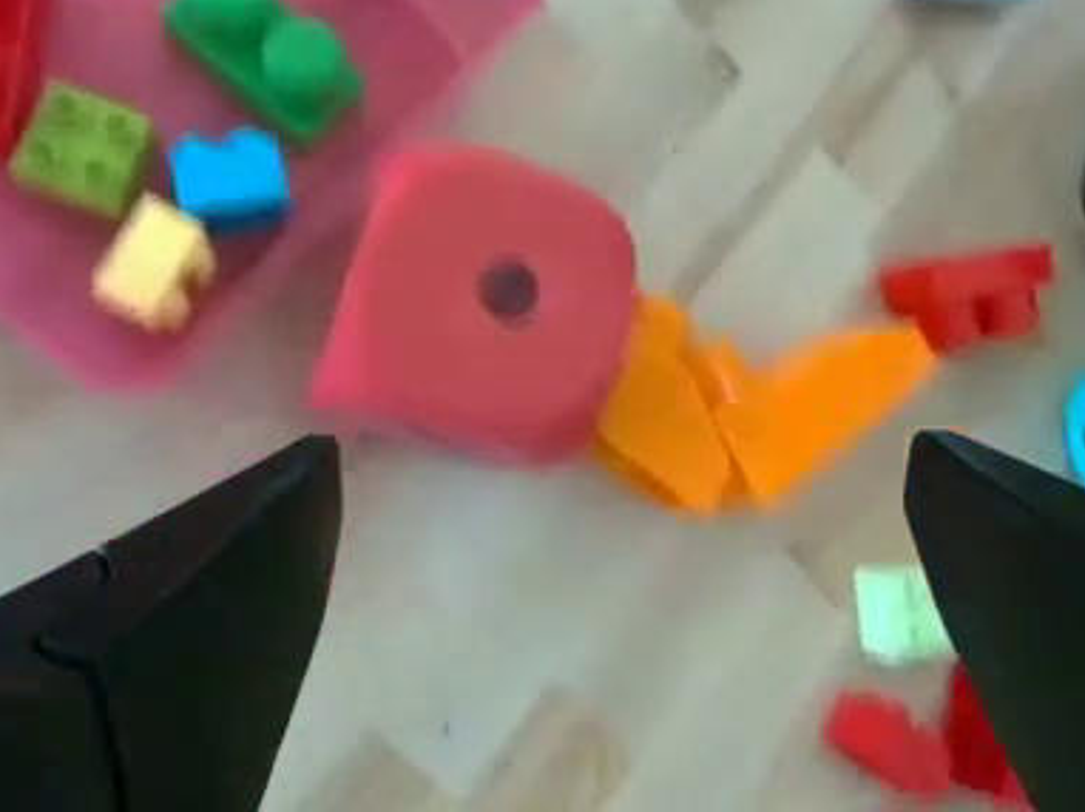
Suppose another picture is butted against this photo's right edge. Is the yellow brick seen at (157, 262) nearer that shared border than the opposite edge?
no

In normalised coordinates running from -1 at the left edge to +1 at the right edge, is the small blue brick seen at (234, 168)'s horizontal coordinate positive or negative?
negative

